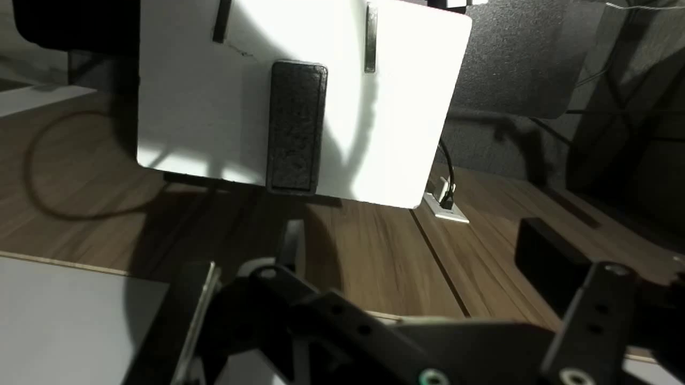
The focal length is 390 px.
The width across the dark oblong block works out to 5.1 cm.
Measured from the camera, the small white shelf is 38.4 cm away.
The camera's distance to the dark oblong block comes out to 37.9 cm.
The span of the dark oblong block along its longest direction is 12.7 cm.
